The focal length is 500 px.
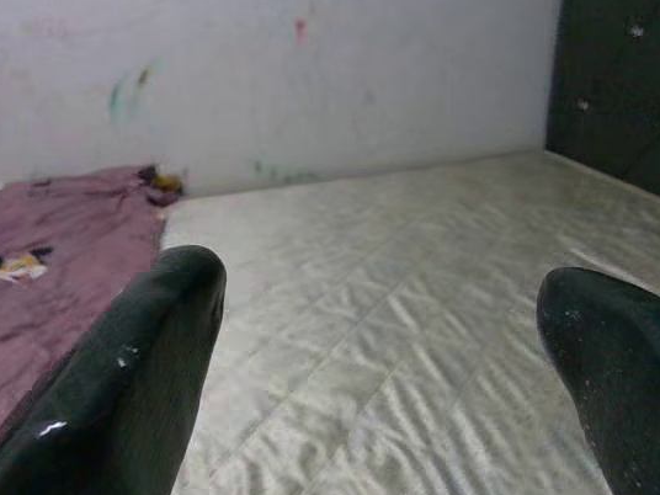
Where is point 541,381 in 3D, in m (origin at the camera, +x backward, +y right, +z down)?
(-0.617, 0.264, 0.167)

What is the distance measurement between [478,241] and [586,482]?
0.54 metres

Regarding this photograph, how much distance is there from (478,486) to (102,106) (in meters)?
1.10

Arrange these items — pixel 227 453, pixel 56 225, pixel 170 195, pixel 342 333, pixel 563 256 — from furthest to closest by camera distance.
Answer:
pixel 170 195 → pixel 56 225 → pixel 563 256 → pixel 342 333 → pixel 227 453

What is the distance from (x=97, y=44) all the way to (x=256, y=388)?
885mm

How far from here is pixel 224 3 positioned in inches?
44.94

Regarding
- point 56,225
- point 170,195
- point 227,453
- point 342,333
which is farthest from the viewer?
point 170,195

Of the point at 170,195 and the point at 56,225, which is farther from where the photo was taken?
the point at 170,195

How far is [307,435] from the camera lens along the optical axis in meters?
0.57

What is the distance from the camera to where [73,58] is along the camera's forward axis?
112.0 cm

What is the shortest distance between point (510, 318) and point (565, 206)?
47.6 centimetres

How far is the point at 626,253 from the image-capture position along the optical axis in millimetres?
893

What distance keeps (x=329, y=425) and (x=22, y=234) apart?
800mm

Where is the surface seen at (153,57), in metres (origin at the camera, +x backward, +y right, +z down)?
(-1.156, -0.398, -0.429)

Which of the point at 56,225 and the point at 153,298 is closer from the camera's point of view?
the point at 153,298

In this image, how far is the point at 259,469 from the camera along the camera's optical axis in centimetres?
53.1

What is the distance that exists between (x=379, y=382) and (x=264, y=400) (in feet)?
0.48

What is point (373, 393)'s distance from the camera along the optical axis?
61.8cm

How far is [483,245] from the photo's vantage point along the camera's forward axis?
0.95m

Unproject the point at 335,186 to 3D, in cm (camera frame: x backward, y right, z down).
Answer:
(-129.0, 1.5, -15.5)

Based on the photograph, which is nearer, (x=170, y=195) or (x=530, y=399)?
(x=530, y=399)

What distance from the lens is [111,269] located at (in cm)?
91.6

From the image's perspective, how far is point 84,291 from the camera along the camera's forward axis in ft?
2.80
